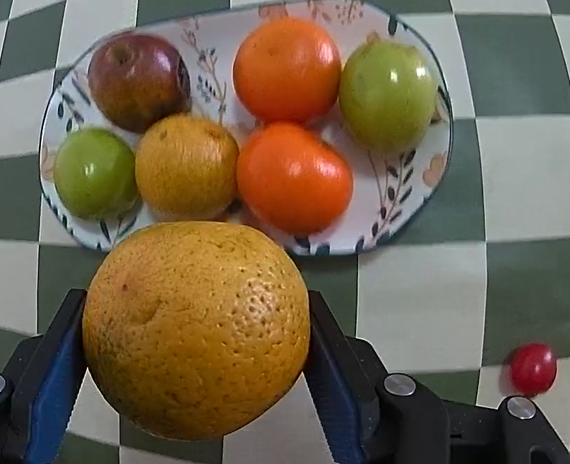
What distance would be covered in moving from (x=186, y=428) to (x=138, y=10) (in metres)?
0.33

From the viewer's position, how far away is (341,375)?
0.09 meters

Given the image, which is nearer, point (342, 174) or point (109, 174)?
point (342, 174)

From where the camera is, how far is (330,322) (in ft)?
0.34

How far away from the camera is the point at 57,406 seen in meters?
0.08

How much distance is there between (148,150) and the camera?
0.22 metres

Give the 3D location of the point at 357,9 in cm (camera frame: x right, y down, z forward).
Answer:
(5.1, -13.6, 24.7)

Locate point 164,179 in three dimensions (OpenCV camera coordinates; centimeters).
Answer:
(-6.4, -2.8, 22.3)

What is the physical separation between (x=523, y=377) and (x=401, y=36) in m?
0.21

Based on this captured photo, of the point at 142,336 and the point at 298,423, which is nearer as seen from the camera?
the point at 142,336

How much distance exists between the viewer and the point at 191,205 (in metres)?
0.23

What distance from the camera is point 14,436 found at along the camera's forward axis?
0.06m

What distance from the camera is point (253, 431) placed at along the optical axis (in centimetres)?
26.7

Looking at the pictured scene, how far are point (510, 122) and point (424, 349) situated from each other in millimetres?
150

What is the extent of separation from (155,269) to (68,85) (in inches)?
10.38

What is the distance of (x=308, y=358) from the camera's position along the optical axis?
105 mm

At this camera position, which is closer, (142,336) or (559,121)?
(142,336)

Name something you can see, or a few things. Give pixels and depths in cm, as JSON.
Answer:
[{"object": "plate", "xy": [419, 194], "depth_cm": 23.3}, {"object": "big yellow-orange", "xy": [196, 329], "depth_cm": 8.4}]
